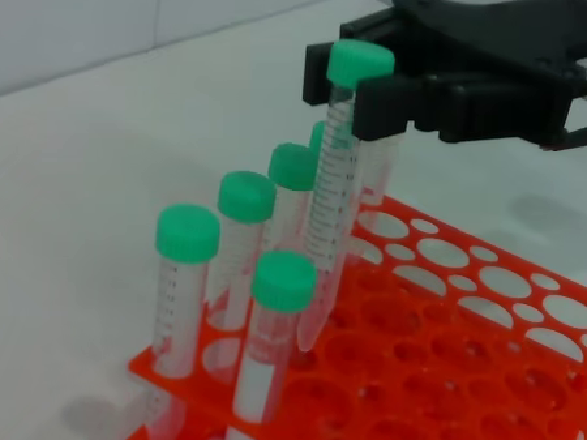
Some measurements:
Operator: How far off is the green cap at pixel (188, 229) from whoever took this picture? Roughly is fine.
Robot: roughly 0.26 metres
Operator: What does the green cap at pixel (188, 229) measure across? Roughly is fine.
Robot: roughly 0.02 metres
